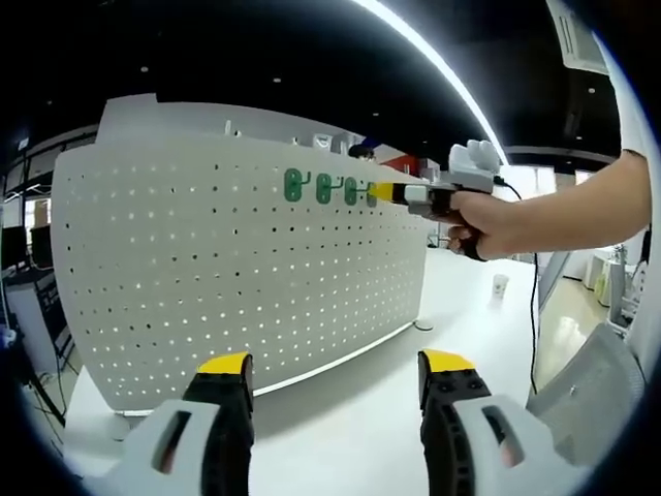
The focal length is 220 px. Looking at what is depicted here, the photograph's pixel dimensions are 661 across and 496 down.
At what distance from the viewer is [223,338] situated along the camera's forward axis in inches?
9.70

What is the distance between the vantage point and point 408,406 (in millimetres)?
263

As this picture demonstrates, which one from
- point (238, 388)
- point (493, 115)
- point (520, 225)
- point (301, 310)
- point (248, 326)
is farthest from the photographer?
point (493, 115)

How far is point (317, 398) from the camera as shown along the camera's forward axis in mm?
292

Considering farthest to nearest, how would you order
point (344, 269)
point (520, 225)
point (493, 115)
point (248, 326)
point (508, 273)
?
point (493, 115)
point (508, 273)
point (344, 269)
point (248, 326)
point (520, 225)

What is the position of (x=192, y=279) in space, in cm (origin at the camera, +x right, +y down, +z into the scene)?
(-16.5, 3.1, 21.5)

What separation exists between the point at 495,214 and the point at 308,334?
31.7cm

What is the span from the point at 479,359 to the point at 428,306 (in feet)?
1.011

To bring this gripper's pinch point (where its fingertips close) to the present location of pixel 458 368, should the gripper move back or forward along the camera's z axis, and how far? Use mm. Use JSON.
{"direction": "back", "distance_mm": 46}

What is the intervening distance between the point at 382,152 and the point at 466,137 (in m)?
1.839

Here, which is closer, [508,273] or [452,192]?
[452,192]

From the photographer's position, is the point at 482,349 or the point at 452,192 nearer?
the point at 452,192

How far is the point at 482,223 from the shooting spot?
21.7cm

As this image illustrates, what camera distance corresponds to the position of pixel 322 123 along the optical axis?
310.9 cm

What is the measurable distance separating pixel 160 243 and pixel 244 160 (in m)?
0.139

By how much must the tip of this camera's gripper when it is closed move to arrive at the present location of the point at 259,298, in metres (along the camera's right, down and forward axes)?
(-0.095, 0.009, 0.149)

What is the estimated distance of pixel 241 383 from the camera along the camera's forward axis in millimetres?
76

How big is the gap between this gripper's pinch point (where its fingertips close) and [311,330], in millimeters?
225

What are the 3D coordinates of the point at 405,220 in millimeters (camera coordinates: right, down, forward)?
(153, -70, 449)

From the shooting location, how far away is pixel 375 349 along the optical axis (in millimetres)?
434

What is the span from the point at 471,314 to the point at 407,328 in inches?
9.52

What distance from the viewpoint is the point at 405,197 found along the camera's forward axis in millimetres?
272

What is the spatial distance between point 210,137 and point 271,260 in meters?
0.175

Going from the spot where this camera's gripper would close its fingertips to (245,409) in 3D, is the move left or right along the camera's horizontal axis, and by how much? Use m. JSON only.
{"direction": "left", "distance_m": 0.033}

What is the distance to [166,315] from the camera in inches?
7.73

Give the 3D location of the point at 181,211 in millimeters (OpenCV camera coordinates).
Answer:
(-170, -46, 197)

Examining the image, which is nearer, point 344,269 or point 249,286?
point 249,286
